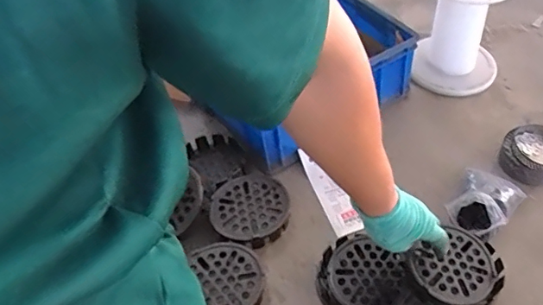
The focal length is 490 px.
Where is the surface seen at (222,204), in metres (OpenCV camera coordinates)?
(-0.075, 0.088, 0.850)

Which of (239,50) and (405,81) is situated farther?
(405,81)

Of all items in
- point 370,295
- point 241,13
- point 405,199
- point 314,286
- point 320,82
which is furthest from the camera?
point 314,286

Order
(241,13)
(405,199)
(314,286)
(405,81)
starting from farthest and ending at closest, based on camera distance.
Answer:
(405,81)
(314,286)
(405,199)
(241,13)

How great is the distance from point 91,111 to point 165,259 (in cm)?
17.6

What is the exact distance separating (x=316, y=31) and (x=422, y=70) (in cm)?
80.3

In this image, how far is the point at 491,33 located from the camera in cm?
115.3

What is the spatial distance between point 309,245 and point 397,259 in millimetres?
159

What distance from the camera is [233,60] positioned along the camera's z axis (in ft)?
0.856

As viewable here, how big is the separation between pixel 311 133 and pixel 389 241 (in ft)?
0.693

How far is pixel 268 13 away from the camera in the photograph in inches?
10.64

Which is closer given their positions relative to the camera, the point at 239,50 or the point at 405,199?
the point at 239,50

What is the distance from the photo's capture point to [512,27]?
116.9 cm

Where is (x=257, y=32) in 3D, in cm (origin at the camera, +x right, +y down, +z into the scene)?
(-0.5, -6.3, 26.6)

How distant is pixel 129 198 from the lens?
0.338m

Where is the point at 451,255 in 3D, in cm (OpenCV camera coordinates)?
(26.9, 15.4, 68.9)

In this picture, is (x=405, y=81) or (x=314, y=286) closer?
(x=314, y=286)

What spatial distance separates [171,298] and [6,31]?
22.2 cm

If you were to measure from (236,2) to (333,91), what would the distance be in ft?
0.581

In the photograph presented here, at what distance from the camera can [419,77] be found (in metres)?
1.060

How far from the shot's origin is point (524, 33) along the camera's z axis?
1.155 metres

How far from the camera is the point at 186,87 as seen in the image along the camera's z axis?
11.48 inches

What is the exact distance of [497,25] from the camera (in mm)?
1166
